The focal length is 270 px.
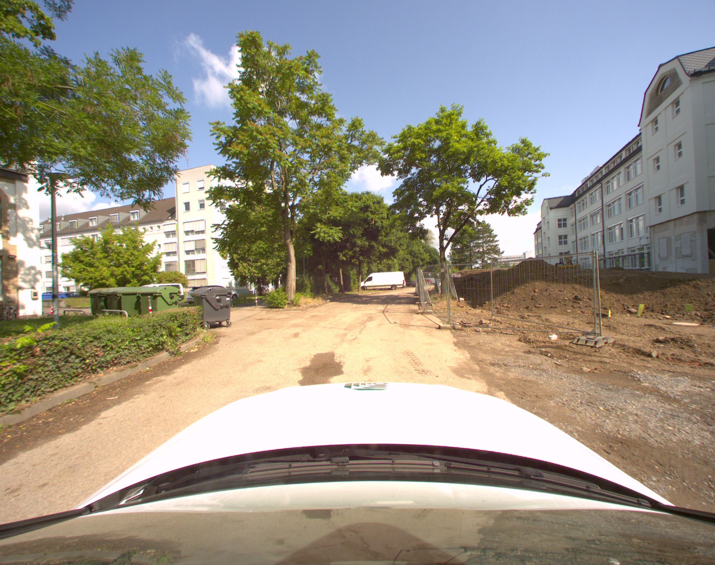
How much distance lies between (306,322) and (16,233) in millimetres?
17561

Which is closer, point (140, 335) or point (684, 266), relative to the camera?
point (140, 335)

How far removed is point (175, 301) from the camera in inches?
458

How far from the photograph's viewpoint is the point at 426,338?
703 cm

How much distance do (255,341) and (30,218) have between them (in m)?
18.2

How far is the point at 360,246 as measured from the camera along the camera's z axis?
25977 mm

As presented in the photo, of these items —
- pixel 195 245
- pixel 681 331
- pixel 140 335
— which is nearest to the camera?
pixel 140 335

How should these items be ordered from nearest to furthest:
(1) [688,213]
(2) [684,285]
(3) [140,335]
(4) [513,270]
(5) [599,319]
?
(3) [140,335] < (5) [599,319] < (2) [684,285] < (4) [513,270] < (1) [688,213]

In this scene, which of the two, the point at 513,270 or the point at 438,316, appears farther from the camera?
the point at 513,270

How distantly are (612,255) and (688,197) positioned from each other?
84.3 feet

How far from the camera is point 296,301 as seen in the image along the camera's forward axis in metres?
15.5

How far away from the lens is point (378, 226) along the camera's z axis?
25315 mm

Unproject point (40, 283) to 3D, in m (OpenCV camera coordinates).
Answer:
(-18.16, 0.14, 15.10)

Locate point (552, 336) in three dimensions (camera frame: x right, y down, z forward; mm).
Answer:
(4658, 1354, 6573)

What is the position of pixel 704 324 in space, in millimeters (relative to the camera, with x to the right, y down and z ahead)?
(8893, 1115, 6960)

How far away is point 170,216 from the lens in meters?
5.68

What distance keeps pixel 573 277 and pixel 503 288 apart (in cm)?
280

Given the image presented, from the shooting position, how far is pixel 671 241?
25198mm

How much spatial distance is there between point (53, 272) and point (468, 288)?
2575cm

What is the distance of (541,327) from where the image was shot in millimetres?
6853

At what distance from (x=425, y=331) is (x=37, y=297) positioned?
838 inches

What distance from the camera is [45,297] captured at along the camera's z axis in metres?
15.2

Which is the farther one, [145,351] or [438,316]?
[438,316]
